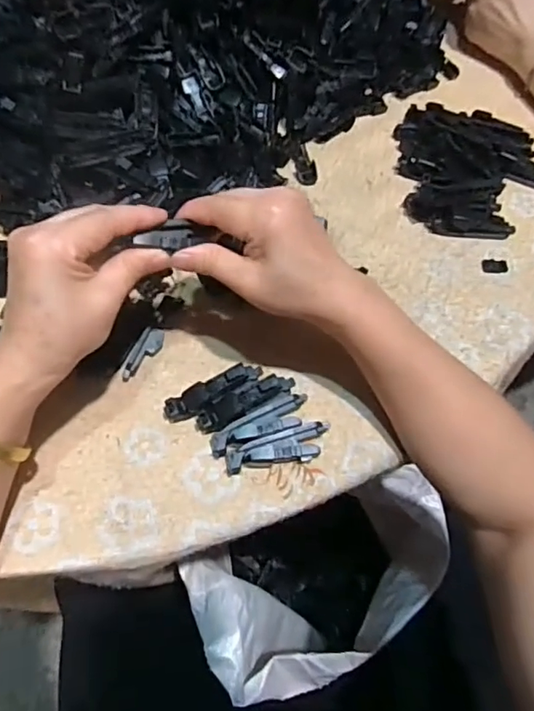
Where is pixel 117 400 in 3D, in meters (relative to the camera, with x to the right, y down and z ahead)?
(-0.112, 0.033, 0.396)

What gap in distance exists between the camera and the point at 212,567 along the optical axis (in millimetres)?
507

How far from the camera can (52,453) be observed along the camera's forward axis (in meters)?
0.375

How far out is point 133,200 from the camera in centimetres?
41.1

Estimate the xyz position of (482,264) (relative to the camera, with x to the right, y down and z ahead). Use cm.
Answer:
(18.4, -7.7, 45.1)

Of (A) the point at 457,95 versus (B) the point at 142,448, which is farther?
(A) the point at 457,95

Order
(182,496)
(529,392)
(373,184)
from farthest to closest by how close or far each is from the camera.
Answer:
(529,392)
(373,184)
(182,496)

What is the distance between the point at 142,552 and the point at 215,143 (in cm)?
33.3

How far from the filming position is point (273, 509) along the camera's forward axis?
36.2cm

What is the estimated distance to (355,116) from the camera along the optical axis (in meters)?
0.518

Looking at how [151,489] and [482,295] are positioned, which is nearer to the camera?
[151,489]

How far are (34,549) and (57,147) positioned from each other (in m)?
0.302

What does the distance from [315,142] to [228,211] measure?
0.237 meters

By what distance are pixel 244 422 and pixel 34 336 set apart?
153 mm

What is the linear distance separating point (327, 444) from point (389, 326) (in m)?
0.100

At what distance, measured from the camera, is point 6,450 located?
31.1cm

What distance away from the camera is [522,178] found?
484 mm

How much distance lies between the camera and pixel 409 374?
34.3 cm

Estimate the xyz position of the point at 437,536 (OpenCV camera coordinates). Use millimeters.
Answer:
(183, 194, 569)

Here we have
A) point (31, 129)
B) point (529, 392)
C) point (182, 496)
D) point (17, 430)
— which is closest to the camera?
point (17, 430)

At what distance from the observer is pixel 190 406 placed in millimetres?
382

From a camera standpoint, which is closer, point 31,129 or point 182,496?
point 182,496

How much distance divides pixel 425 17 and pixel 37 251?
0.498 meters
